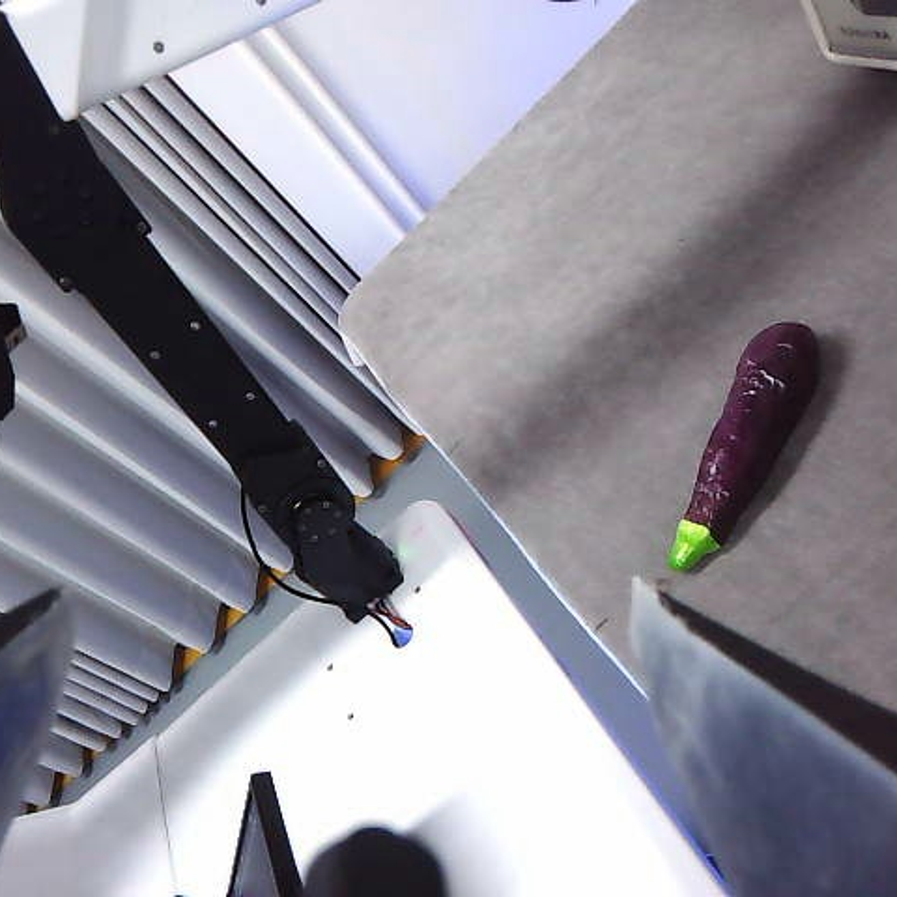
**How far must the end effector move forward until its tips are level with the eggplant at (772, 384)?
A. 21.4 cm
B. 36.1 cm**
B

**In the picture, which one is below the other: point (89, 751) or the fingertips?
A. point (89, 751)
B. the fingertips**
A

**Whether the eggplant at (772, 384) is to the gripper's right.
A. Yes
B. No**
A

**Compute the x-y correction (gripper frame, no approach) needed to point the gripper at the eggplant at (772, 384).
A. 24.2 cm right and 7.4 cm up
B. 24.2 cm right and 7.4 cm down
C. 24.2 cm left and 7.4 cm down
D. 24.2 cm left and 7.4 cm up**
B

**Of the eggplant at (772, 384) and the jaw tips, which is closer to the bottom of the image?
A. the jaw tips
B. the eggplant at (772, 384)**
A

